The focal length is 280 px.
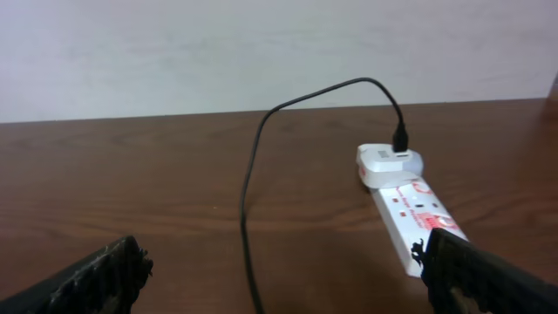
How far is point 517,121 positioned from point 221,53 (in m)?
0.570

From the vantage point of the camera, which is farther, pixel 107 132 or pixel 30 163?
pixel 107 132

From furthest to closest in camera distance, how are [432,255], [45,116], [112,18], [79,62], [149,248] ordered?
[45,116] > [79,62] > [112,18] > [149,248] > [432,255]

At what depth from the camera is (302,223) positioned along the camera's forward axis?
32.9cm

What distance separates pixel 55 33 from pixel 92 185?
0.339 metres

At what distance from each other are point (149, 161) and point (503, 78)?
28.24 inches

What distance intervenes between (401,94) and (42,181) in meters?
0.681

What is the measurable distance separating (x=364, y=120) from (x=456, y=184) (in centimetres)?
21.8

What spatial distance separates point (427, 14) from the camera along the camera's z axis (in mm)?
526

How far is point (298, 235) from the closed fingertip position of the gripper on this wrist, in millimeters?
227

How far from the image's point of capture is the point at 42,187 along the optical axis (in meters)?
0.425

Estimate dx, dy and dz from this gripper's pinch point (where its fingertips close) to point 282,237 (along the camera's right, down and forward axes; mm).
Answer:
(7, 56, 218)

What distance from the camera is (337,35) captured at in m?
0.545

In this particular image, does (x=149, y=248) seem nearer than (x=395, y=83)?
Yes

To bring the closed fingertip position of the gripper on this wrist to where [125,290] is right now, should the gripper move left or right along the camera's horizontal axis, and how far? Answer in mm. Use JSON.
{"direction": "left", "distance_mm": 44}

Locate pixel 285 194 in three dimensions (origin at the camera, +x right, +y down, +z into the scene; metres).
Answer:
(0.012, 0.052, 0.376)

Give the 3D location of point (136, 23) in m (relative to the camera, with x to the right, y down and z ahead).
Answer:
(-0.265, -0.249, 0.531)

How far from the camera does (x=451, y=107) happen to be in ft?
1.902

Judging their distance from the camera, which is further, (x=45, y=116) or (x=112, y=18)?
(x=45, y=116)

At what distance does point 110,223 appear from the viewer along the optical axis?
1.150ft

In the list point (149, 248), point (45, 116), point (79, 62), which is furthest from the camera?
point (45, 116)

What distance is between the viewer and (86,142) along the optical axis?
544mm

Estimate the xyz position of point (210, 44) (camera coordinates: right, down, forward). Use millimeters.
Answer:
(-129, -218, 551)

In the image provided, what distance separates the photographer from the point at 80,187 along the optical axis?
41.8cm

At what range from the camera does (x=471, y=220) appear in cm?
31.8

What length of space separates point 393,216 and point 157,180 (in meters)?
0.327

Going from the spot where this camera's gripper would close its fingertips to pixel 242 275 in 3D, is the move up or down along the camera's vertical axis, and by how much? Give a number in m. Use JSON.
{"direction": "down", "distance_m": 0.082}
